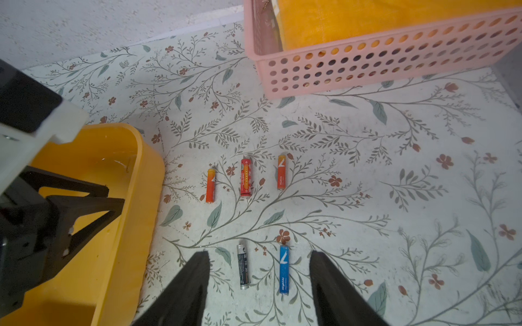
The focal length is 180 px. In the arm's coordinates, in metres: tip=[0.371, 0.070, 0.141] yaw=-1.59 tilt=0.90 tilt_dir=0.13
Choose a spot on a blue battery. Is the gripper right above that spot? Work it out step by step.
Blue battery: at (283, 269)
Going straight down, the gripper lands at: (279, 255)
Gap right in the image: about 0.004 m
Gap up in the image: about -0.013 m
Image right, in the arm's axes = (cos(yaw), sin(yaw)) = (cos(-1.59), sin(-1.59)) = (-0.019, -1.000)
Image up, in the arm's axes = (-sin(yaw), cos(yaw)) = (1.000, -0.019)
Move = gap right * image right + gap up * image up = 0.004 * (-0.019, -1.000) + (-0.013) * (1.000, -0.019) = (-0.013, -0.004) m
New position = tip + move = (0.371, 0.070) + (-0.013, -0.004) = (0.358, 0.066) m
Distance to move = sqrt((-0.013)^2 + (-0.004)^2) = 0.014 m
Lined up (within 0.02 m)? 0.014 < 0.02, so yes
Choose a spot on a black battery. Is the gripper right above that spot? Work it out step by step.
Black battery: at (242, 266)
Going straight down, the gripper lands at: (279, 255)
Gap right in the image: about -0.041 m
Gap up in the image: about -0.012 m
Image right, in the arm's axes = (cos(yaw), sin(yaw)) = (cos(-1.59), sin(-1.59)) = (-0.019, -1.000)
Image up, in the arm's axes = (-sin(yaw), cos(yaw)) = (1.000, -0.019)
Move = gap right * image right + gap up * image up = -0.041 * (-0.019, -1.000) + (-0.012) * (1.000, -0.019) = (-0.011, 0.041) m
New position = tip + move = (0.371, 0.070) + (-0.011, 0.041) = (0.360, 0.111) m
Distance to move = sqrt((-0.011)^2 + 0.041^2) = 0.042 m
Lined up (within 0.02 m)? 0.042 >= 0.02, so no
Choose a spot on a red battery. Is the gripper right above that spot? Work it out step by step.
Red battery: at (246, 177)
Going straight down, the gripper lands at: (279, 255)
Gap right in the image: about -0.038 m
Gap up in the image: about 0.085 m
Image right, in the arm's axes = (cos(yaw), sin(yaw)) = (cos(-1.59), sin(-1.59)) = (-0.019, -1.000)
Image up, in the arm's axes = (-sin(yaw), cos(yaw)) = (1.000, -0.019)
Move = gap right * image right + gap up * image up = -0.038 * (-0.019, -1.000) + 0.085 * (1.000, -0.019) = (0.086, 0.036) m
New position = tip + move = (0.371, 0.070) + (0.086, 0.036) = (0.457, 0.106) m
Distance to move = sqrt(0.086^2 + 0.036^2) = 0.093 m
Lined up (within 0.02 m)? 0.093 >= 0.02, so no
